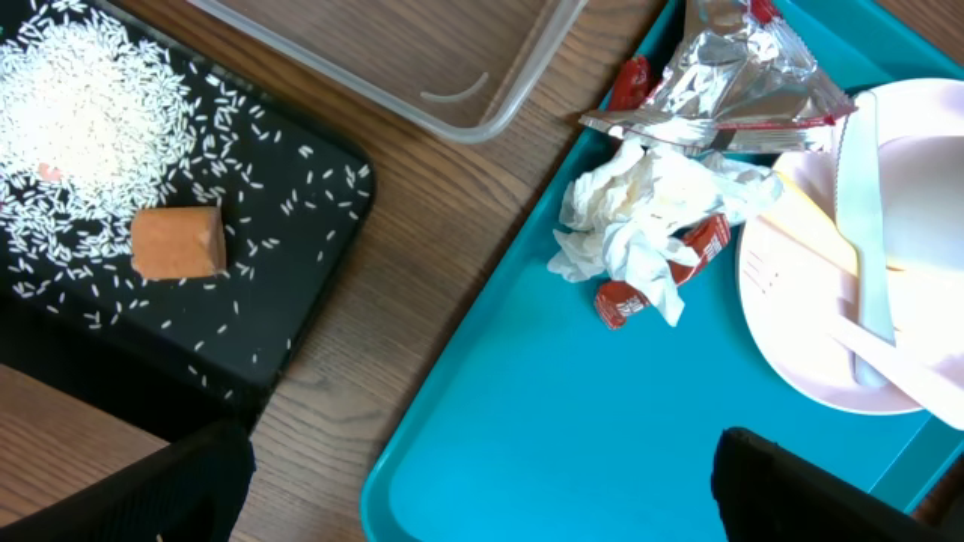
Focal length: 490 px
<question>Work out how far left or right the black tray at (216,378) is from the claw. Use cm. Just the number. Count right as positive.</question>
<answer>-15.9</answer>
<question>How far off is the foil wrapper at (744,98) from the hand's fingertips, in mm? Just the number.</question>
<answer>221</answer>
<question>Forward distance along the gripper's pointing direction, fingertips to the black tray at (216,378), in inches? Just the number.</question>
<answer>6.4</answer>
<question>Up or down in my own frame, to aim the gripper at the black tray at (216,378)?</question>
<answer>down</answer>
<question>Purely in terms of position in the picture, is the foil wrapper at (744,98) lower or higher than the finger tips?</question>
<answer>higher</answer>
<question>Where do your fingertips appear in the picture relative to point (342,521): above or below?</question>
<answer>above</answer>
